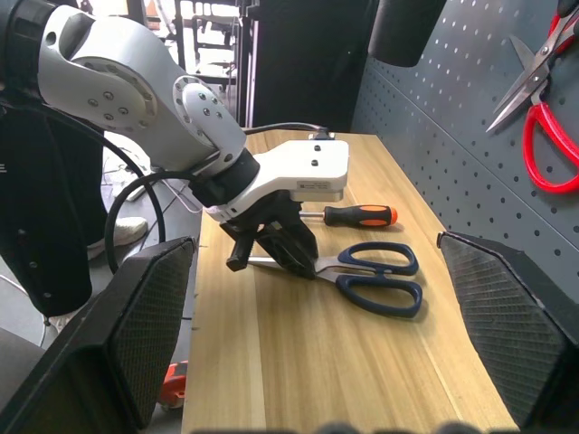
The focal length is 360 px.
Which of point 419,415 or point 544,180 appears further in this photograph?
point 544,180

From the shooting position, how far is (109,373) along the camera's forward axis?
61 mm

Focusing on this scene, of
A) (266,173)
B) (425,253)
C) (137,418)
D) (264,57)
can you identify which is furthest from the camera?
(264,57)

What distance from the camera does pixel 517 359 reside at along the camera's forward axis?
0.229 ft

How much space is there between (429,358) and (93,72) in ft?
1.001

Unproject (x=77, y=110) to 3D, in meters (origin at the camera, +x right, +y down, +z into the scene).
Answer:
(-0.128, -0.066, 0.220)

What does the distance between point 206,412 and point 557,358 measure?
22.6 centimetres

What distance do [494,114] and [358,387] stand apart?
11.08 inches

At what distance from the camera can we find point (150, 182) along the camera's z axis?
0.832 feet

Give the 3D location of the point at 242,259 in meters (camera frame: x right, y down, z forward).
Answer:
(-0.034, 0.034, 0.290)

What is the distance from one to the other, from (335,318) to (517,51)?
282 mm

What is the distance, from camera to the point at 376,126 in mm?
630

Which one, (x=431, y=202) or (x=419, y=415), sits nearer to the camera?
(x=419, y=415)

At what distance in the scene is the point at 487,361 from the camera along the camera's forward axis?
0.266 ft

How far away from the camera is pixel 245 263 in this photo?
11.48 inches

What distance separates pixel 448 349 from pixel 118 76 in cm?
30.7

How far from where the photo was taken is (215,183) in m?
0.261

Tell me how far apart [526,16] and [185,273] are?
14.30 inches

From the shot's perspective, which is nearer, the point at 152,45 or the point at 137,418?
the point at 137,418

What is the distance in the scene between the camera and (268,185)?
257mm

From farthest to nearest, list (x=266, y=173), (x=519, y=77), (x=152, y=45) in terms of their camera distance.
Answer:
(x=519, y=77) > (x=266, y=173) > (x=152, y=45)

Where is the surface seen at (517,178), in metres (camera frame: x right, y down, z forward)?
(0.207, -0.035, 0.317)

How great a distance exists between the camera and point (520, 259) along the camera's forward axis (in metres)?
0.076
